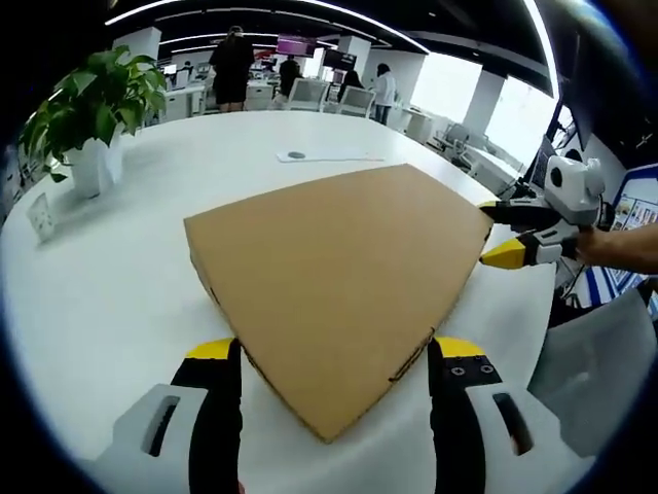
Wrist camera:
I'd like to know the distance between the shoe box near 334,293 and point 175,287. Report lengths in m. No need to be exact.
0.18 m
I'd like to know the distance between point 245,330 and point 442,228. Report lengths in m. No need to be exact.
0.17 m
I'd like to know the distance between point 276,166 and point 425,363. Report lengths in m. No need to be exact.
0.41 m
